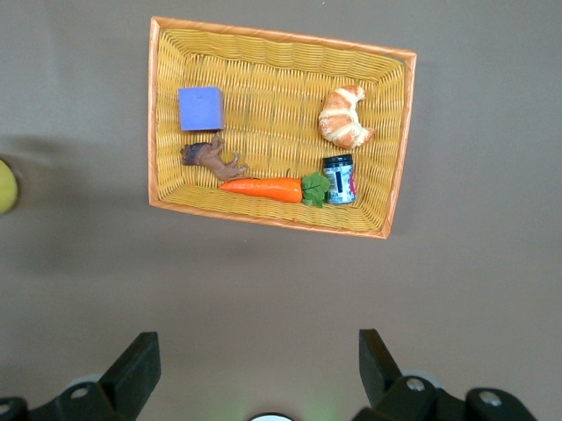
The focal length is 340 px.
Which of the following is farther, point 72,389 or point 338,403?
point 338,403

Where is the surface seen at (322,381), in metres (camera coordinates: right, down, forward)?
(0.076, 0.325, 0.648)

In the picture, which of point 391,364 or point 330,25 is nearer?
point 391,364

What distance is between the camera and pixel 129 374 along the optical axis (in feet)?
0.393

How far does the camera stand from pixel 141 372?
13.0cm

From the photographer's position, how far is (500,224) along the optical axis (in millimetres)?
591

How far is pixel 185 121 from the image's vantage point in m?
0.514

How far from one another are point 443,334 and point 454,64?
1.567ft

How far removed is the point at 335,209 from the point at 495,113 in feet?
1.007

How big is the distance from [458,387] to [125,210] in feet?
2.330

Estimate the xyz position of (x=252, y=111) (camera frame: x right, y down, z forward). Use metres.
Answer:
(-0.051, -0.167, 0.568)

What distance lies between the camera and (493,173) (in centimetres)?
57.5

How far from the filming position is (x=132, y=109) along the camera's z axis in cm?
57.4

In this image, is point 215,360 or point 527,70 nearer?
point 527,70

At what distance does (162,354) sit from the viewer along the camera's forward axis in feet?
2.126

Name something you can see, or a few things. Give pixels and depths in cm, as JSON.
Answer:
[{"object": "tape", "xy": [4, 186], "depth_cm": 56.3}]

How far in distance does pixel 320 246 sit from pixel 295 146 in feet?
0.587

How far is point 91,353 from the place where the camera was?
654 mm
